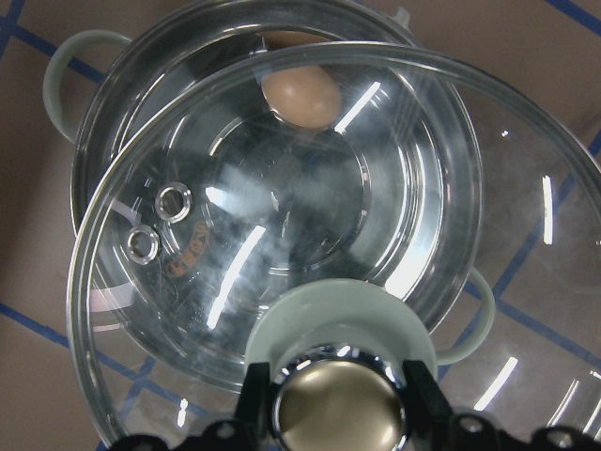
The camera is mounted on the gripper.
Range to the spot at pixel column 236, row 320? roughly 26.6 centimeters
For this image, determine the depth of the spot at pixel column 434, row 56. roughly 18.0 centimeters
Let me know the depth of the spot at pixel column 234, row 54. roughly 25.3 centimeters
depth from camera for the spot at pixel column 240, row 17 roughly 23.8 centimeters
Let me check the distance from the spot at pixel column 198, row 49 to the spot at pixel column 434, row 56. roughly 13.4 centimeters
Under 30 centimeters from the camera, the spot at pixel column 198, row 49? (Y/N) Y
